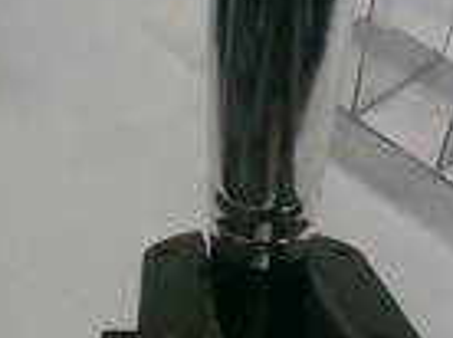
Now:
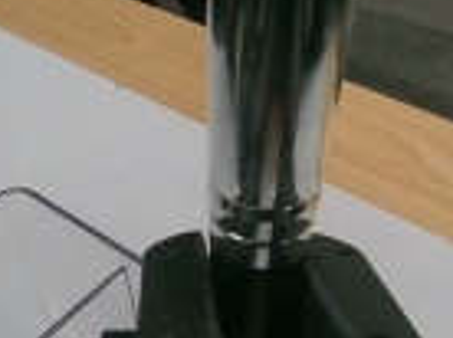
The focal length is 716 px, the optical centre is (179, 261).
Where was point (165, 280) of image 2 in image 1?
on the gripper
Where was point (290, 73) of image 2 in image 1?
on the gripper
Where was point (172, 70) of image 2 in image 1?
out of view
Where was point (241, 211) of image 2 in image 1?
on the gripper
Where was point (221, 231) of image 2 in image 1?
on the gripper
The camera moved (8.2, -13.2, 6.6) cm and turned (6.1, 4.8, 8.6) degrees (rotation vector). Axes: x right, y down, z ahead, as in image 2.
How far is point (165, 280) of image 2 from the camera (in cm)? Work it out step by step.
Match in image 1: it moves with the camera, so can't triangulate
Depth: about 9.4 cm
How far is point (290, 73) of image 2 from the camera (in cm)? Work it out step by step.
Match in image 1: it moves with the camera, so can't triangulate
Depth: about 7.7 cm
